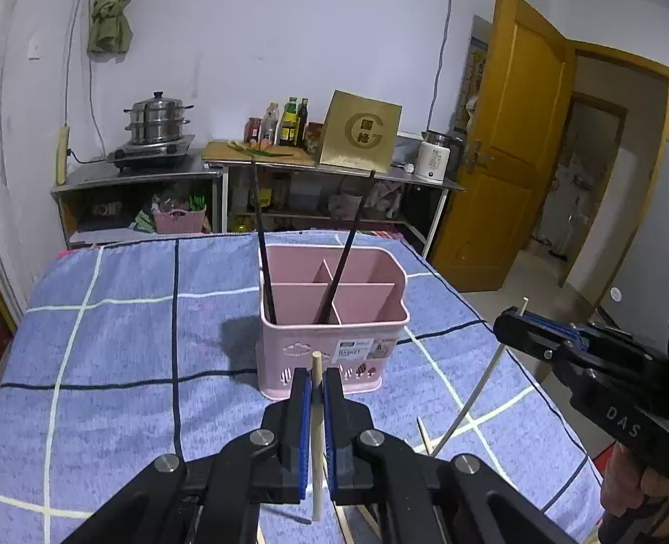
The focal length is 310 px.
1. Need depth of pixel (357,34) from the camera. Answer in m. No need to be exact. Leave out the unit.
1.3
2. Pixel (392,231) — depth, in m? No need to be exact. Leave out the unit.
1.8
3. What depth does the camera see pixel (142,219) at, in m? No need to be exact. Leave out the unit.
1.1
